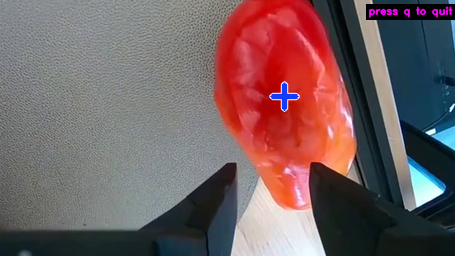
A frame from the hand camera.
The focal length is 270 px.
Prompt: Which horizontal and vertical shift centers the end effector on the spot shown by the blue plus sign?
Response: 0.008 m to the right, 0.031 m up.

